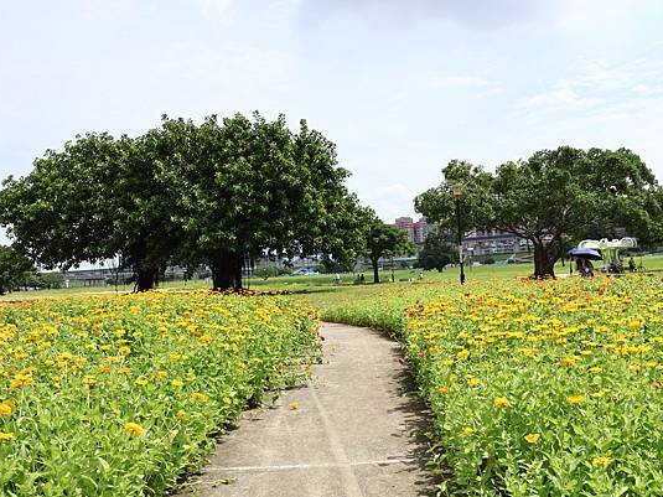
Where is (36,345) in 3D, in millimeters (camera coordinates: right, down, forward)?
(-2565, 841, 5824)

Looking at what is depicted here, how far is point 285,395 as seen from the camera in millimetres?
7585

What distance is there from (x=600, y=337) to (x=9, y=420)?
4696mm

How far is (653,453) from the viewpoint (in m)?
3.05

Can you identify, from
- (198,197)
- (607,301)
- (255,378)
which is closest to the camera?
(255,378)

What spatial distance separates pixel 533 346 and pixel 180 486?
2930 mm

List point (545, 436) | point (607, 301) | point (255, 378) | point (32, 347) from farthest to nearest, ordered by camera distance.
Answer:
point (607, 301)
point (255, 378)
point (32, 347)
point (545, 436)

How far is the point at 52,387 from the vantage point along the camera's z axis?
445 cm

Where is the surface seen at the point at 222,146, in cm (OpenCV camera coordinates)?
(-467, -435, 2852)

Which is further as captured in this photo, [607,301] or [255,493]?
[607,301]

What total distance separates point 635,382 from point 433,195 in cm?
3167

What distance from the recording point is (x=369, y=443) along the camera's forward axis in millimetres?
5581

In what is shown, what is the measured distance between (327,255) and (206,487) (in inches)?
1068

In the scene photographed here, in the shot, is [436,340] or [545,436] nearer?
[545,436]

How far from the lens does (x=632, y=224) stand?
3231 centimetres

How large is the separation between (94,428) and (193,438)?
44.1 inches

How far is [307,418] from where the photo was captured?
655 centimetres

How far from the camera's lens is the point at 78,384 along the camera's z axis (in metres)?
4.29

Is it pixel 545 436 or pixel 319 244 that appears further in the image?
pixel 319 244

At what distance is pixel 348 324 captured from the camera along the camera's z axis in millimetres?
16573

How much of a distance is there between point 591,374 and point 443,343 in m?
2.27

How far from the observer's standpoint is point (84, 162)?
32783mm

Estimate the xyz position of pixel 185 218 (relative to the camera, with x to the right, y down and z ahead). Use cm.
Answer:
(-570, -116, 2601)
